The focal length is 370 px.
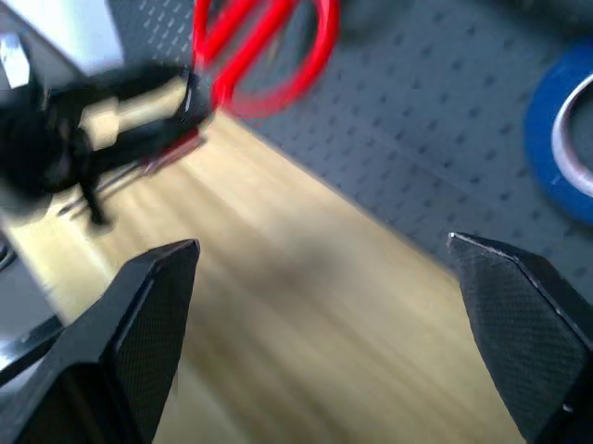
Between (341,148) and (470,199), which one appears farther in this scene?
(341,148)

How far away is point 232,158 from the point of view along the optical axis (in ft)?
1.515

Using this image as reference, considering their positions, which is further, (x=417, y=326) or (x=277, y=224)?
(x=277, y=224)

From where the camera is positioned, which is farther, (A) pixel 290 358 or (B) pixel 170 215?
(B) pixel 170 215

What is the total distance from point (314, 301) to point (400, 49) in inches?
8.97

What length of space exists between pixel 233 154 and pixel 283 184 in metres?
0.085

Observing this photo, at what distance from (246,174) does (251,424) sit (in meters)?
0.273

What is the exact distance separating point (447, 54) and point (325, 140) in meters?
0.178

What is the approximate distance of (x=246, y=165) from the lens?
45.5cm

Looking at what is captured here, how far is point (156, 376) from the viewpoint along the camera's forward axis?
7.3 cm

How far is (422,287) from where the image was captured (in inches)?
13.65

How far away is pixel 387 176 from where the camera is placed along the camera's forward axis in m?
0.385

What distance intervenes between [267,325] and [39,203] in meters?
0.202

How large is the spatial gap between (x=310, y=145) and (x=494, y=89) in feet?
0.737

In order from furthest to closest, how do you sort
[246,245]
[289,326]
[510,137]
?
1. [246,245]
2. [289,326]
3. [510,137]

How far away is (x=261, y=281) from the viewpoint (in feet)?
1.151

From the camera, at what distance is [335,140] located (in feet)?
1.352

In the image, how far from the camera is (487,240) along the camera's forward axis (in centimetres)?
9.2

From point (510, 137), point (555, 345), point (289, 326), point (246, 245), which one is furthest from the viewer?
point (246, 245)

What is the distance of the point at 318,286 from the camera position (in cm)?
34.8

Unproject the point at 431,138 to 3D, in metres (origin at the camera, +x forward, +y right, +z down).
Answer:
(0.318, 0.124, -0.071)

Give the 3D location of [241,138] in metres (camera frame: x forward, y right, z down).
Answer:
(0.487, -0.065, -0.108)

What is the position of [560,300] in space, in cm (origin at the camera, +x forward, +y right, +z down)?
(6.5, 4.9, 1.5)
